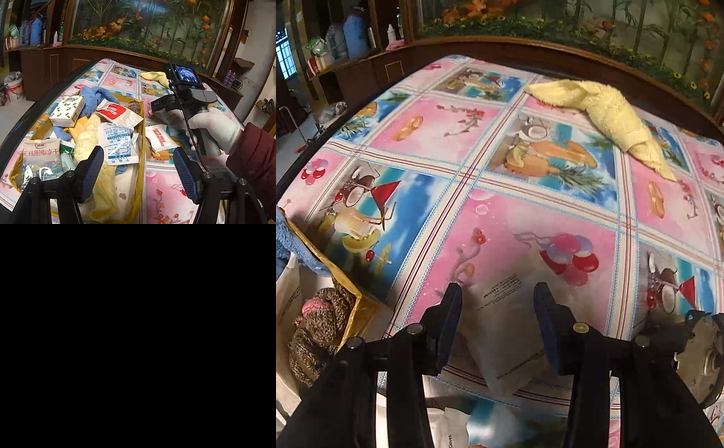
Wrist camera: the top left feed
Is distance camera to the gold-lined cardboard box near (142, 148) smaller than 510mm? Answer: Yes
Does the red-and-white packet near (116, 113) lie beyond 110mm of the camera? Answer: Yes
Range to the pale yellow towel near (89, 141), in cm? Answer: About 17.6cm.
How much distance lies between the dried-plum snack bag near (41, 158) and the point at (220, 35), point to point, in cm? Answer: Roughly 188.2cm in a straight line.
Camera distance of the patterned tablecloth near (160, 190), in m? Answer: 0.195m.
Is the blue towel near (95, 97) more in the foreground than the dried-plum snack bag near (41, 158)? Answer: No
